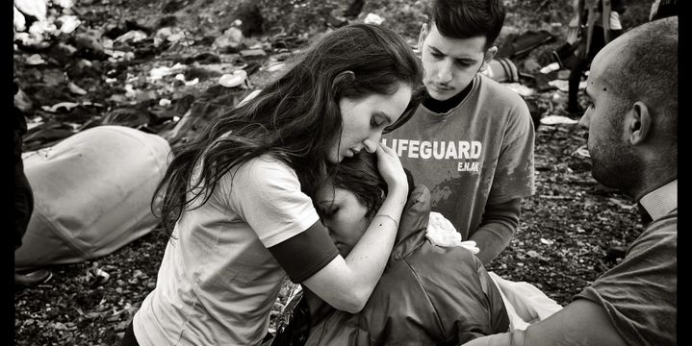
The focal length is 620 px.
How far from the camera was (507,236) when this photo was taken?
249 centimetres

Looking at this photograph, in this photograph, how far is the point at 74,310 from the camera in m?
3.78

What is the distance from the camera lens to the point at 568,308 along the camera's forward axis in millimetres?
1344

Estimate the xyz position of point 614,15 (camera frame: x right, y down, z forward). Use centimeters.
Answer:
(310, -181, 714)

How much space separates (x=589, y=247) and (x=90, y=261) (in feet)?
11.6

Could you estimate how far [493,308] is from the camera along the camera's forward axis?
5.32ft

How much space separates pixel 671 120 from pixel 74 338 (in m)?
3.28

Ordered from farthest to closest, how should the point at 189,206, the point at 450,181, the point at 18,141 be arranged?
the point at 18,141 > the point at 450,181 > the point at 189,206

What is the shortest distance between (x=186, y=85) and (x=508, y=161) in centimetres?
652

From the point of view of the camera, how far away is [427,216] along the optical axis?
6.09 ft

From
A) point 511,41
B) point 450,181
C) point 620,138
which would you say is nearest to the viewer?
point 620,138

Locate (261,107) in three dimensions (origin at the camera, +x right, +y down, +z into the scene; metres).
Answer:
(-0.24, -0.19, 1.79)

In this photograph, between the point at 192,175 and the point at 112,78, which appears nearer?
the point at 192,175

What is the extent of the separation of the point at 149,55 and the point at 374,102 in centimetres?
856

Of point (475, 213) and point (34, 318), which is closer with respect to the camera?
point (475, 213)

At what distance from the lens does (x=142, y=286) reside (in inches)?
160

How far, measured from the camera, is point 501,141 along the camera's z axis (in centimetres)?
244

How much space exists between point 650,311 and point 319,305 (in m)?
0.83

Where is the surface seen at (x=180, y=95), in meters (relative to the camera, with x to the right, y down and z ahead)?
(-2.10, -0.98, 7.87)

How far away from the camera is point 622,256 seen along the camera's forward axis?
166 inches

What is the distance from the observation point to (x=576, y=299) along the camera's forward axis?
4.43 feet

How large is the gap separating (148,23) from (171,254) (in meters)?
10.2
